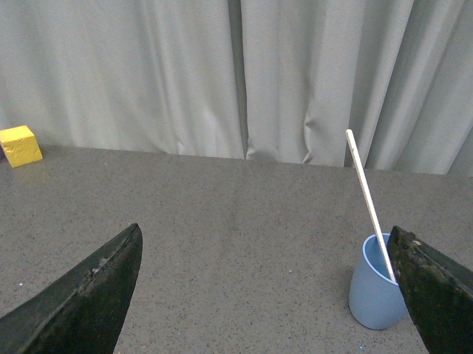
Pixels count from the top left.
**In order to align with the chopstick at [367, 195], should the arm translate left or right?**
right

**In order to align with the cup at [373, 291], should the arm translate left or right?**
right

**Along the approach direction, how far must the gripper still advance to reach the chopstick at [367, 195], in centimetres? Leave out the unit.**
19

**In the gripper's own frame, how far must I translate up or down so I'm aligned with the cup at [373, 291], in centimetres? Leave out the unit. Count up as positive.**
-20

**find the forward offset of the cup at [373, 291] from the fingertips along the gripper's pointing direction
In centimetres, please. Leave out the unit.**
14

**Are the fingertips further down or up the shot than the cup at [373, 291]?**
up

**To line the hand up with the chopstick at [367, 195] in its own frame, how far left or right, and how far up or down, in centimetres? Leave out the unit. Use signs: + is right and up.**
(13, -11)

